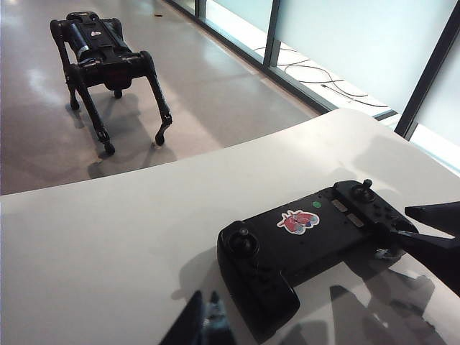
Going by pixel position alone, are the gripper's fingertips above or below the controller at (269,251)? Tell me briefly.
In the photo, the gripper's fingertips are below the controller at (269,251).
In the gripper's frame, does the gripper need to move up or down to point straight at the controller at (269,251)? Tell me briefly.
It's down in the gripper's frame.
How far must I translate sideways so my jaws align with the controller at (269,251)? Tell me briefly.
4.1 centimetres right.
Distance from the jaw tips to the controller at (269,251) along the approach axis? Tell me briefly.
18.8 centimetres in the pointing direction.
